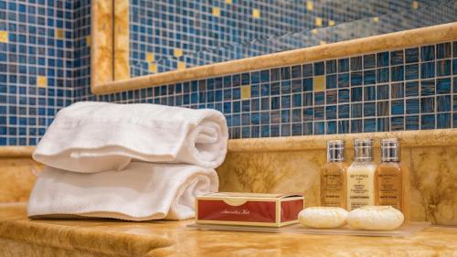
The red box at (x=249, y=208) is how far from the camera in meters? Use a full sentence.
Answer: In this image, the depth of the red box at (x=249, y=208) is roughly 1.3m.
Checking: how far is the stack of towels at (x=128, y=162) from my camera right now in meters? Use a full sentence.
Answer: The camera sees the stack of towels at (x=128, y=162) at a depth of 1.5m.
Determine the distance from the toiletry bottle at (x=389, y=176) to the stack of towels at (x=128, y=162). (in meters) Use a full sentence.
Answer: The direct distance between the toiletry bottle at (x=389, y=176) and the stack of towels at (x=128, y=162) works out to 0.4m.
Need depth of the toiletry bottle at (x=389, y=176) from the camera. (in meters) Use a full sentence.
Answer: Relative to the camera, the toiletry bottle at (x=389, y=176) sits at a depth of 1.3m.
What's the range from the camera to the folded white towel at (x=132, y=136) in meters? Use a full sentence.
Answer: The folded white towel at (x=132, y=136) appears at a camera distance of 1.5m.
Estimate depth: the spot at pixel (x=382, y=16). (in meters) Use a full sentence.
Answer: The spot at pixel (x=382, y=16) lies at roughly 1.5m from the camera.
What is the Euclidean distance between the red box at (x=249, y=208) and the spot at pixel (x=238, y=144) in meters? Use a full sentence.
Answer: The straight-line distance between the red box at (x=249, y=208) and the spot at pixel (x=238, y=144) is 0.3m.
